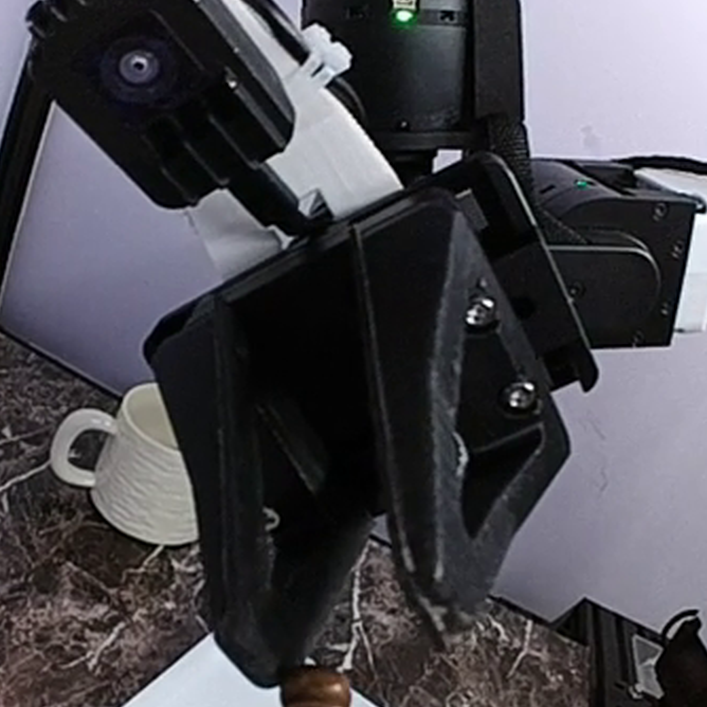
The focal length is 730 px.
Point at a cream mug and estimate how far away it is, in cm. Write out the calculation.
Position in the image: (138, 485)
Edge pixels: (99, 411), (142, 540)
Span in pixels = sqrt((142 - 99)^2 + (540 - 411)^2) = 136 px
Actual span: about 9.9 cm
Distance = focal length * actual span / span in pixels = 730 * 9.9 / 136 = 53.1 cm
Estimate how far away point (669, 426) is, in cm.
60.8
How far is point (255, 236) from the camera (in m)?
0.176
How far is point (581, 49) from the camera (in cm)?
52.6
